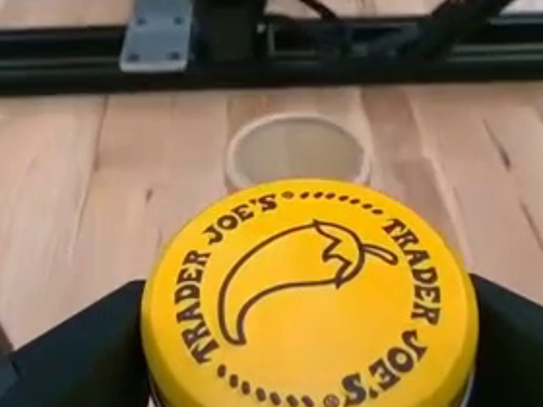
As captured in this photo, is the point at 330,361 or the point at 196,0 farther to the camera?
the point at 196,0

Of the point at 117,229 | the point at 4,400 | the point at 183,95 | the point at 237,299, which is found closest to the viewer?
the point at 4,400

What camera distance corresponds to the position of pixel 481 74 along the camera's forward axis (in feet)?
1.57

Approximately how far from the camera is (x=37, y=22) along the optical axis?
560 mm

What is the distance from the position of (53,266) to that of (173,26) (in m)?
0.24

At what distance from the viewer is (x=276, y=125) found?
0.26m

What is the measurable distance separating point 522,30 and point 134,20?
1.022 ft

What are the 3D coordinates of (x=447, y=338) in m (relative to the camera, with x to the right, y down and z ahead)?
(0.023, 0.018, 0.083)

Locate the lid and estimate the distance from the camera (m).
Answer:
(311, 322), 0.085 m

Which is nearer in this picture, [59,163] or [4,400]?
[4,400]

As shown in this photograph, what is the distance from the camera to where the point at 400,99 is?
469 mm

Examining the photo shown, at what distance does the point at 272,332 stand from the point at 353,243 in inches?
0.75

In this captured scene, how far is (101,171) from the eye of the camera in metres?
0.41

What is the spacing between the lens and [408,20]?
517 mm

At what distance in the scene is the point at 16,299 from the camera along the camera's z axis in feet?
1.10

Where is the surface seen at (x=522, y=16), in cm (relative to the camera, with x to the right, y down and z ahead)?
(20.6, -15.4, 52.4)

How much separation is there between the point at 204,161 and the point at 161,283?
332mm

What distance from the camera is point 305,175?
25.3 centimetres
